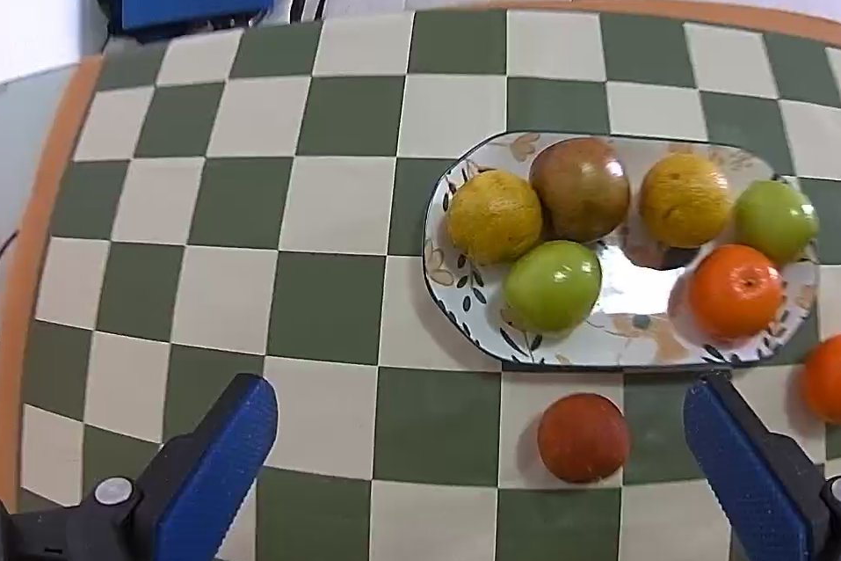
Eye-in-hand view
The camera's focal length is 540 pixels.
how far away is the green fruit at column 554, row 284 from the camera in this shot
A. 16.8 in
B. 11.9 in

B. 11.9 in

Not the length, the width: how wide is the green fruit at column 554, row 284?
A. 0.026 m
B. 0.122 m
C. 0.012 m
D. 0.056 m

D. 0.056 m

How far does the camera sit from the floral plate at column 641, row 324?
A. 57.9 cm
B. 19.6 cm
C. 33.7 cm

C. 33.7 cm

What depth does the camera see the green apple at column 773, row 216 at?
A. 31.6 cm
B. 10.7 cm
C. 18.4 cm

A. 31.6 cm

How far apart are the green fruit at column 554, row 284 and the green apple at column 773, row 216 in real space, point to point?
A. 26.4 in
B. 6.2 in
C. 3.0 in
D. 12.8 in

B. 6.2 in

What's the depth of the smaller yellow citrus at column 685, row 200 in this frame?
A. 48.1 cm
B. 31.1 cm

B. 31.1 cm

